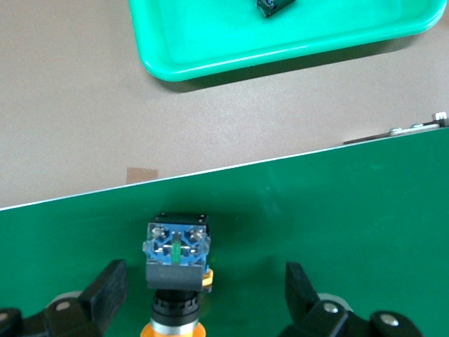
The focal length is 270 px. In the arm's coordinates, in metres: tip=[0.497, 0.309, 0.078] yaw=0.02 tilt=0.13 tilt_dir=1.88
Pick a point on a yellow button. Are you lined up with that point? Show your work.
Yellow button: at (177, 263)
Where the gripper would land: (208, 268)
Error right in the picture: about -0.016 m
Error up in the picture: about 0.008 m
Picture right, in the arm's axes = (cos(yaw), sin(yaw)) = (cos(0.02), sin(0.02)) = (1.000, 0.020)
Picture up, in the arm's axes = (-sin(yaw), cos(yaw)) = (-0.020, 1.000)
Move = error right * picture right + error up * picture up = -0.016 * (1.000, 0.020) + 0.008 * (-0.020, 1.000) = (-0.016, 0.008) m
Goal = tip + move = (0.497, 0.309) + (-0.016, 0.008) = (0.481, 0.317) m
Length of the move = sqrt((-0.016)^2 + 0.008^2) = 0.018 m
Lined up (within 0.02 m)? 0.018 < 0.02, so yes
